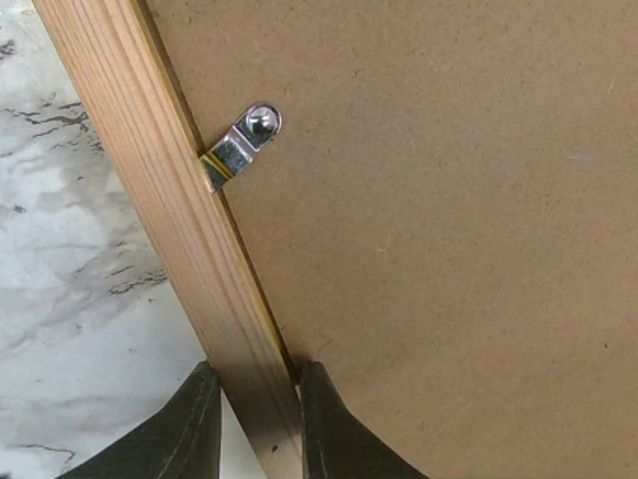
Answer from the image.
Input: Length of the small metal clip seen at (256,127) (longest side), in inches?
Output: 0.8 in.
